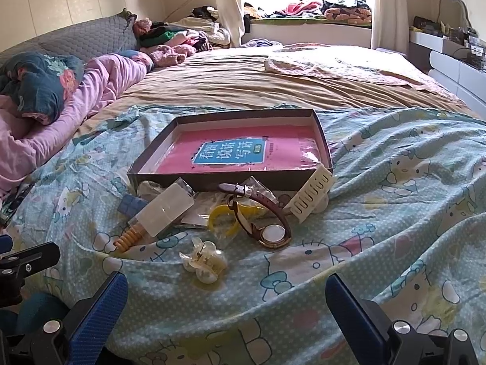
Which of the brown-strapped wristwatch at pixel (261,220) and the pink booklet at pixel (241,152) is the camera farther from? The pink booklet.
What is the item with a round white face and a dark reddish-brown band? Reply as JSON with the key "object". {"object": "wristwatch"}
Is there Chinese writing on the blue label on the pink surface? Yes, there is
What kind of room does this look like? A bedroom
